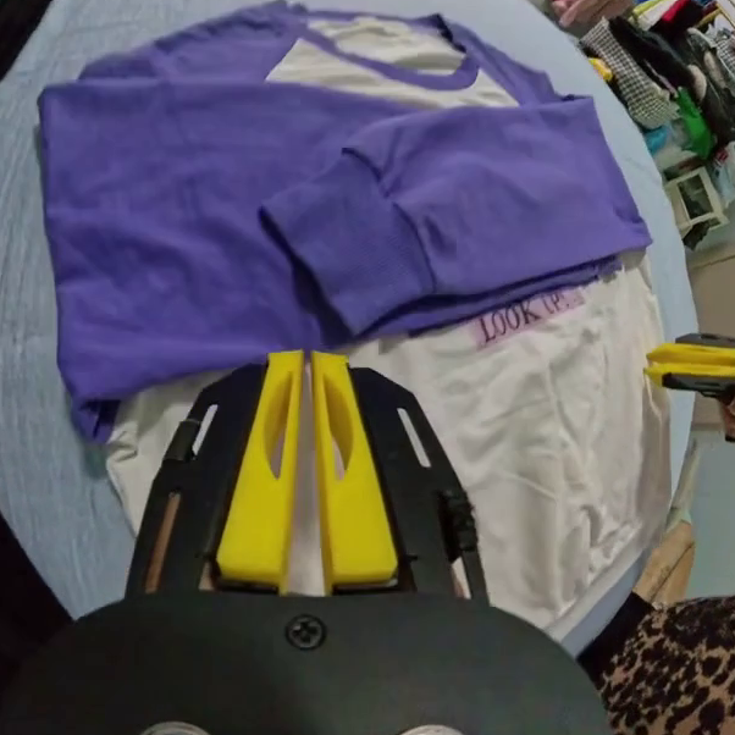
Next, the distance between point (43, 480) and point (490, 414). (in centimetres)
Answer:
About 28.5 centimetres, straight-line.
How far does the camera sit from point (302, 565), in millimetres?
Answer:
178 millimetres, roughly.
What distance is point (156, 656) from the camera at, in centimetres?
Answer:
That's 3.6 centimetres.
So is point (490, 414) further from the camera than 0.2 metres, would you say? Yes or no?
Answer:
Yes.
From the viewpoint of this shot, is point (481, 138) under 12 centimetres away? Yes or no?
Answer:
No.
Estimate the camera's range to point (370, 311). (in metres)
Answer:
The camera is 0.188 metres from point (370, 311).
